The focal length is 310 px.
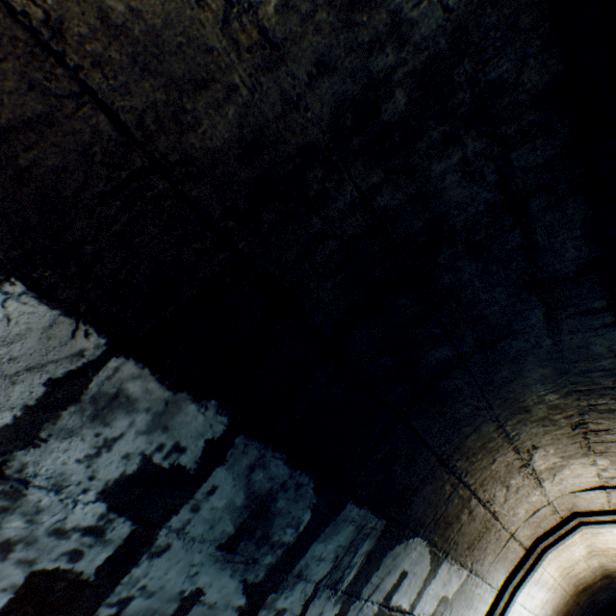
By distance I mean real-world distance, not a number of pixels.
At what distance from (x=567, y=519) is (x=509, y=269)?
90.6 inches

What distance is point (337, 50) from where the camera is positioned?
64 centimetres

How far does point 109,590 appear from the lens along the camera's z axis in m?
0.78

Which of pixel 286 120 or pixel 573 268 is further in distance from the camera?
pixel 573 268

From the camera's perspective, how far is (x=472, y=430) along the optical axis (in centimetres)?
141

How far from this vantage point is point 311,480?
1.05 meters

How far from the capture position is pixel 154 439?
0.76m

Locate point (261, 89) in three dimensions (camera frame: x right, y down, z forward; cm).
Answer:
(-10, -46, 65)

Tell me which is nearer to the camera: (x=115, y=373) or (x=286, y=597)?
(x=115, y=373)

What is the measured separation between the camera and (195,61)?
0.60 meters

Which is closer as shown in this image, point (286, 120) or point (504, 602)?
point (286, 120)

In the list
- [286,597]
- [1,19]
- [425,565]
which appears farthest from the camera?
[425,565]

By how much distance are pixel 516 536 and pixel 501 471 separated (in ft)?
2.61

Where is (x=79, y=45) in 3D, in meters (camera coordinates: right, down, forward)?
(-0.40, -0.45, 0.53)

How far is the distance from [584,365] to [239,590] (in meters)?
1.49

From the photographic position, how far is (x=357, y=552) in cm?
125

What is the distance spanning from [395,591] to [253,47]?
82.9 inches

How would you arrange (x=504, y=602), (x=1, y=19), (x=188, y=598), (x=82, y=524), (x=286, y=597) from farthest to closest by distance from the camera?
(x=504, y=602), (x=286, y=597), (x=188, y=598), (x=82, y=524), (x=1, y=19)

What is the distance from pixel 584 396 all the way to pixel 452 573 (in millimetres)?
1231

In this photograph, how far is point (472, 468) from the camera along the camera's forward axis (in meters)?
1.52

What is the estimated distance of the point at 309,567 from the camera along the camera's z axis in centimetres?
113

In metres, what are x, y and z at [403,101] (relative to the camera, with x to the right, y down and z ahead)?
(0.22, -0.47, 0.69)

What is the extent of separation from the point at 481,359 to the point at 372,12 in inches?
44.1
